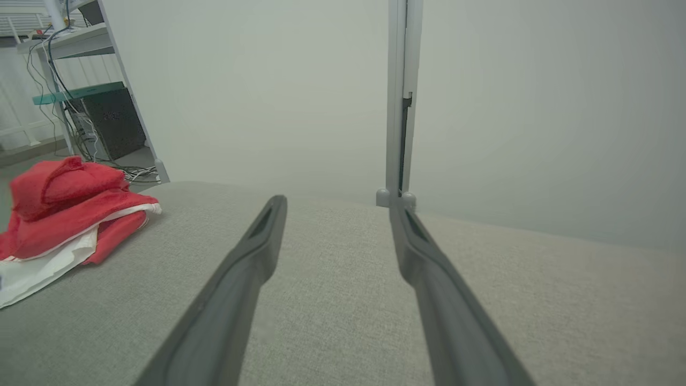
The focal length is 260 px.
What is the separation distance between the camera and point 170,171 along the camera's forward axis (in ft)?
3.553

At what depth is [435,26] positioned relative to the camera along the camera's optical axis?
1.662 feet

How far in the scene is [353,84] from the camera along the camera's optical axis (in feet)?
2.048

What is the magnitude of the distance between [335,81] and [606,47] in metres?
0.517

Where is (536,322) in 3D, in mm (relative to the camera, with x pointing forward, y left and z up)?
(220, -171, -116)

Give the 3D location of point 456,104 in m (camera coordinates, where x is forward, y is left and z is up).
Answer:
(0.555, -0.248, 0.182)

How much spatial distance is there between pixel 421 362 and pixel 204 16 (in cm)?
89.7

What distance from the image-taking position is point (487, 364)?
5.2 cm

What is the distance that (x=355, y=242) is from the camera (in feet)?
1.097

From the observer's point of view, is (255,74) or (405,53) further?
(255,74)

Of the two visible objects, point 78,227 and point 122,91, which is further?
point 122,91

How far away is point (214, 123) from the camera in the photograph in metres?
0.860

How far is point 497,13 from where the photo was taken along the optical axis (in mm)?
460

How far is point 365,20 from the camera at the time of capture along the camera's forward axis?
0.554 m

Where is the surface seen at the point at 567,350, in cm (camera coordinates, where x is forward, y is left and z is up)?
(19.5, -18.1, -12.8)

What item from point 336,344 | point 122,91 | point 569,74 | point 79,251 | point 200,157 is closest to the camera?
point 336,344

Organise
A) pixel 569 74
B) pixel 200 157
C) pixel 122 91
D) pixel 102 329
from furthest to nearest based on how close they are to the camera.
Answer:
pixel 122 91, pixel 200 157, pixel 569 74, pixel 102 329

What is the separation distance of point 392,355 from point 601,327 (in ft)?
0.609

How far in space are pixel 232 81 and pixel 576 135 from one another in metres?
0.844

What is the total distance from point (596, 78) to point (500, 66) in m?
0.161

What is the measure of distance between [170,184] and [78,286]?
335 mm

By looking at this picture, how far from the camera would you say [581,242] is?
327mm
